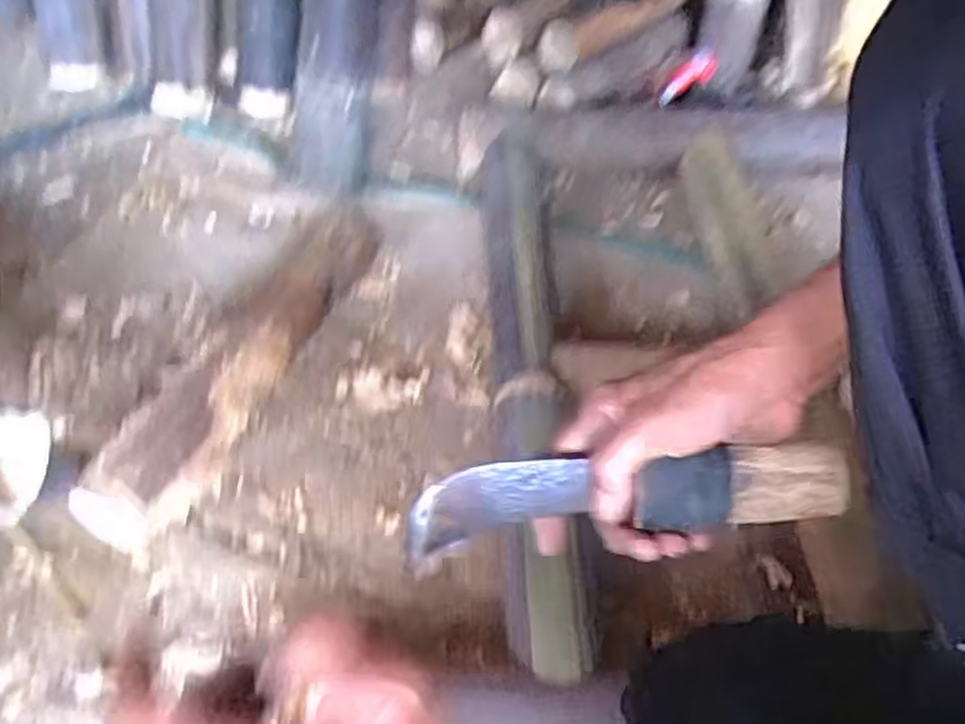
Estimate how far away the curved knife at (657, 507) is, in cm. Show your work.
Edge pixels: (408, 524), (842, 462)
Physical span across the line of sight ≈ 23.7 cm
Span in the image = √((842 − 408)² + (524 − 462)²) = 438 px
Focal length ≈ 820 px
Depth = focal length × physical span ÷ span in the image = 820 × 23.7 ÷ 438 = 44.4 cm
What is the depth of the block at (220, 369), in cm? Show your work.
Edge pixels: (367, 216), (93, 536)
Physical span across the line of sight ≈ 35.5 cm
Span in the image = √((367 − 93)² + (536 − 216)²) = 421 px
Depth = focal length × physical span ÷ span in the image = 820 × 35.5 ÷ 421 = 69.1 cm
